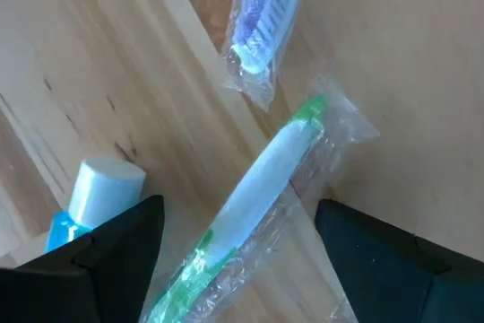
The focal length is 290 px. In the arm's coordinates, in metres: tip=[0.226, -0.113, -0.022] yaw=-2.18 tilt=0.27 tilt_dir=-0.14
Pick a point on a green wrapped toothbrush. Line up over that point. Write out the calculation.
Green wrapped toothbrush: pixel (241, 220)
Going straight down, the gripper lands at: (243, 214)
Error right in the image ≈ 0.000 m
Error up in the image ≈ 0.004 m
Image right, in the arm's axes = (cos(yaw), sin(yaw)) = (cos(-2.18), sin(-2.18)) = (-0.572, -0.820)
Image up, in the arm's axes = (-sin(yaw), cos(yaw)) = (0.820, -0.572)
Move = error right × image right + error up × image up = 0.000 × (-0.572, -0.820) + 0.004 × (0.820, -0.572) = (0.003, -0.002) m
New position = tip + move = (0.226, -0.113) + (0.003, -0.002) = (0.229, -0.115) m
Length of the move = √(0.003² + (-0.002)²) = 0.004 m
Lined up before the move (within 0.02 m)? 0.004 < 0.02, so yes
